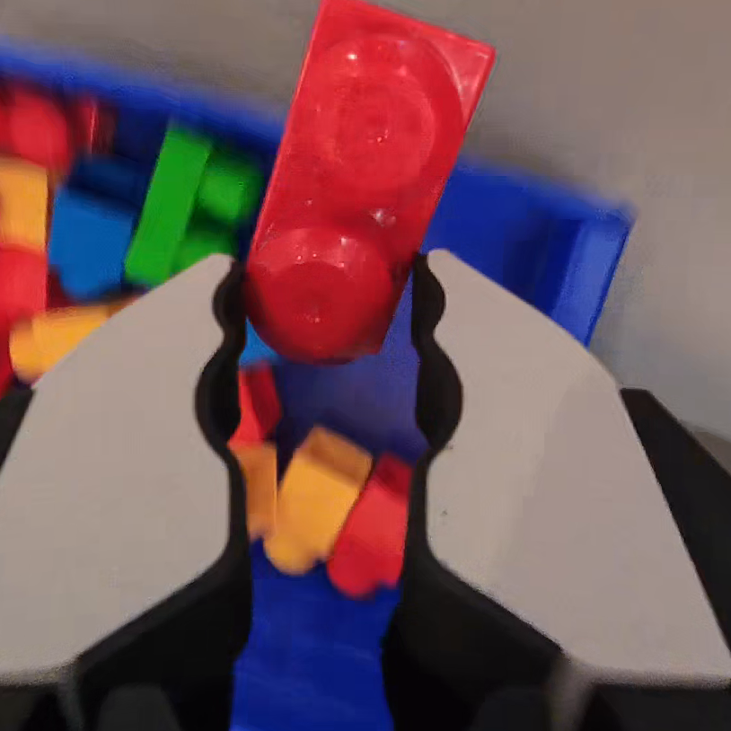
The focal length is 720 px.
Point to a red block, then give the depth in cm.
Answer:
(360, 162), 11.2 cm

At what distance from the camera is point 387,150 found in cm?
11.1

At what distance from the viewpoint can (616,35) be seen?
26.7 centimetres

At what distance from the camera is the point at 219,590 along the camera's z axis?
0.233ft

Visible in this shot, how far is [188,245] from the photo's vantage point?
0.293 metres

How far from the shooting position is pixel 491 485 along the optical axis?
8.1 centimetres

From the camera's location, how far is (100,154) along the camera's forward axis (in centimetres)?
30.3

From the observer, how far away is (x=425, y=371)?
10.2 centimetres

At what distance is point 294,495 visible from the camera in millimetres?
314
